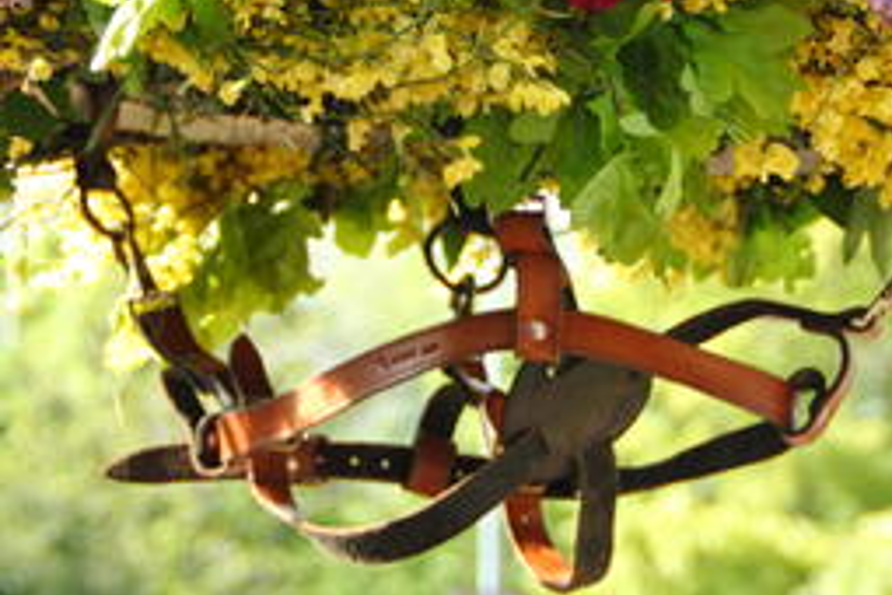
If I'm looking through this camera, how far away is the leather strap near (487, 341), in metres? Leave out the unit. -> 1.829
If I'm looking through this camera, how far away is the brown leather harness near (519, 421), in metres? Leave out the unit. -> 1.871
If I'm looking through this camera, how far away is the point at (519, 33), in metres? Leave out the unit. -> 1.697
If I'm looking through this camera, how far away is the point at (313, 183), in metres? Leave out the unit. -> 2.154
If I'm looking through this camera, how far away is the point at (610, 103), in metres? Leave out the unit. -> 1.690
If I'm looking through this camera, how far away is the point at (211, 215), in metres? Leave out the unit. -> 2.122
